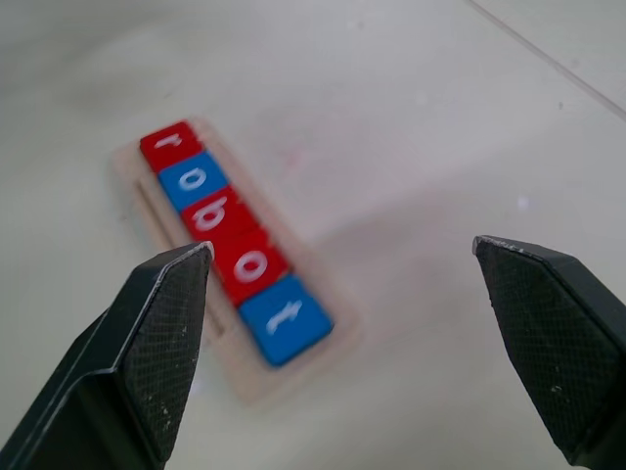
camera to the spot at (201, 205) distance pls
Answer:
8.1 inches.
Could you work out the distance between the spot at (519, 290) and the spot at (167, 301)?
Answer:
2.8 inches.
Find the real distance, not the image one, between the spot at (297, 314) and the spot at (172, 423).
Answer:
4.1 inches.
From this vantage point, how far off is the spot at (172, 423)?
Answer:
2.8 inches.
